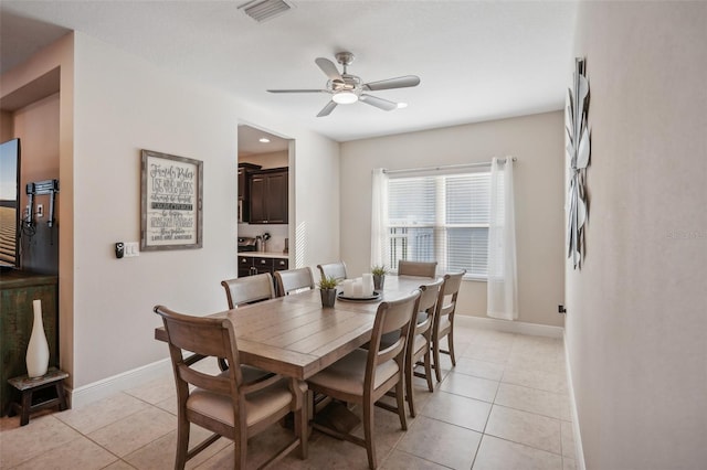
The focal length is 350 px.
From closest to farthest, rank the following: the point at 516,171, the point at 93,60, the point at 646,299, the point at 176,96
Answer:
1. the point at 646,299
2. the point at 93,60
3. the point at 176,96
4. the point at 516,171

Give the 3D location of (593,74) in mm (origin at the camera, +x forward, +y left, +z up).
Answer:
(1542, -1067, 714)

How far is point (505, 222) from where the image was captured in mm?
4266

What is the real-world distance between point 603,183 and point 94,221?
3157mm

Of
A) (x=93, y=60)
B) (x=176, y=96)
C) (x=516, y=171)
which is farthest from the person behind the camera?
(x=516, y=171)

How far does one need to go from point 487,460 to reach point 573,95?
2.16 meters

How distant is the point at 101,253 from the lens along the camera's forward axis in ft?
8.66

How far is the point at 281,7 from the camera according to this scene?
2.21 m

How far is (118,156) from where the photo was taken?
108 inches

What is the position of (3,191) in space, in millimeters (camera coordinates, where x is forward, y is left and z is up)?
(2914, 2934, 366)

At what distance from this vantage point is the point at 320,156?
16.7 feet

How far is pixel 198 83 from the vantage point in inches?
131

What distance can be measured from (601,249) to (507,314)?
10.5 feet

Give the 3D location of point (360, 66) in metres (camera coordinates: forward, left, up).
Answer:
(2.99, -0.06, 1.45)

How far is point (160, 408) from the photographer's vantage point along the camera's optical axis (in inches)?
98.8

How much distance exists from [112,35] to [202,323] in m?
2.45

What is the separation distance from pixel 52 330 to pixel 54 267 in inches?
20.1

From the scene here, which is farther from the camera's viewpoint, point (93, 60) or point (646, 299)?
point (93, 60)

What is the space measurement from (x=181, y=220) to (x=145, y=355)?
120cm

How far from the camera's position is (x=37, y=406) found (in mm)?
2348

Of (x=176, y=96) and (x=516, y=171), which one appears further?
(x=516, y=171)

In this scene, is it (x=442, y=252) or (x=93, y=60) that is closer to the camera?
(x=93, y=60)

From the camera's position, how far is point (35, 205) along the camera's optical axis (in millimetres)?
3029
